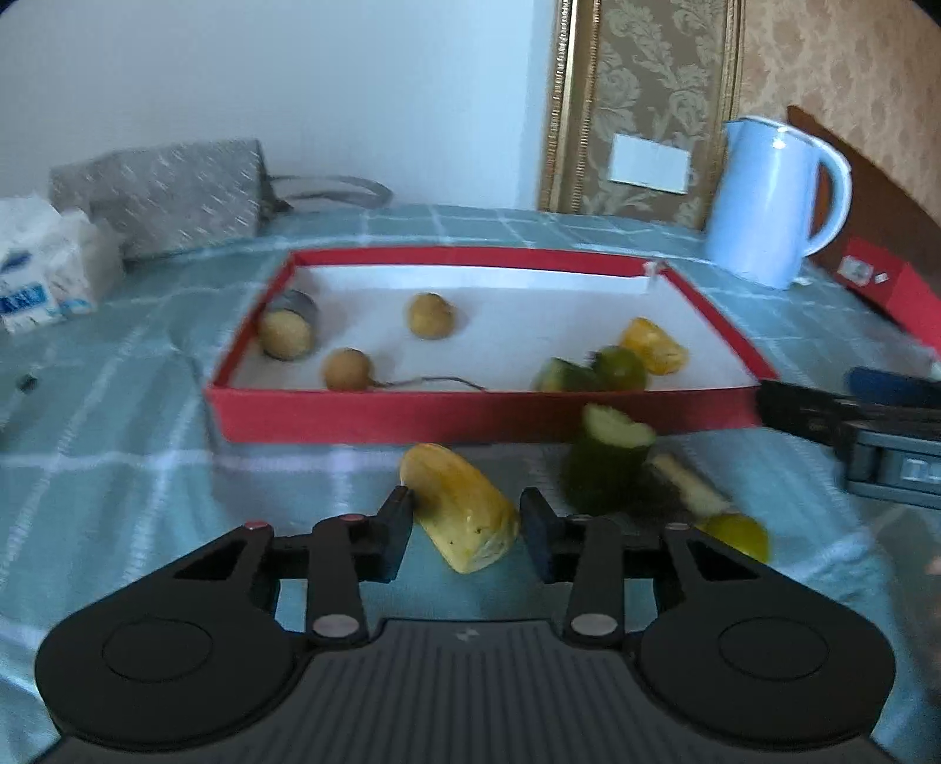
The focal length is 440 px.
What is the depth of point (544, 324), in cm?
31.3
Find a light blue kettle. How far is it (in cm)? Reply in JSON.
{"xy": [759, 237], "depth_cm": 47.1}
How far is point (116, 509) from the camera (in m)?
0.151
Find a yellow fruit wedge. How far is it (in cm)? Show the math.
Position in the image: (471, 523)
Opposite edges: (426, 532), (483, 475)
Apparent size = √((483 − 426)² + (532 − 475)²) = 81 px
True size ≈ 2.6 cm
Depth = focal length × true size / apparent size = 440 × 2.6 / 81 = 14.1 cm
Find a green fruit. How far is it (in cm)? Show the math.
Position in the image: (560, 375)
Opposite edges: (537, 375), (595, 375)
Apparent size = 595 − 537 = 58 px
True size ≈ 2.9 cm
Depth = focal length × true size / apparent size = 440 × 2.9 / 58 = 22.0 cm
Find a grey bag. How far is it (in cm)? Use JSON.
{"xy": [177, 197], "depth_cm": 37.9}
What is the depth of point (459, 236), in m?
0.478
